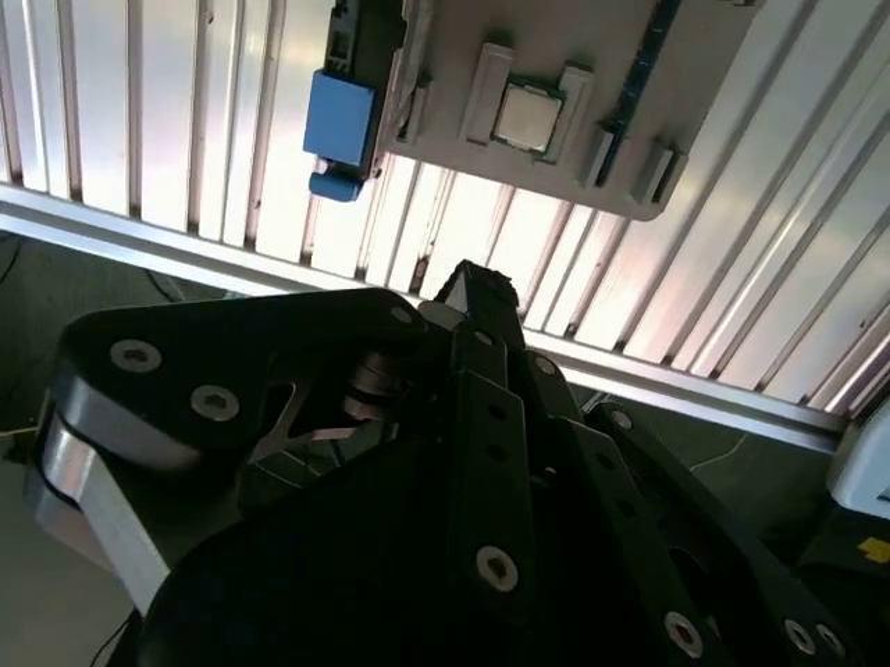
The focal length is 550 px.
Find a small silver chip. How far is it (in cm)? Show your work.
Position in the image: (530, 111)
Endpoints: (501, 110), (554, 126)
Size in the image = √((554 − 501)² + (126 − 110)²) = 55 px
Physical size ≈ 3.2 cm
Depth = focal length × physical size ÷ size in the image = 550 × 3.2 ÷ 55 = 32.0 cm
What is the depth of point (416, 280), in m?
0.396
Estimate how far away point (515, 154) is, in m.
0.335
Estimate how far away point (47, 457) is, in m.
0.078
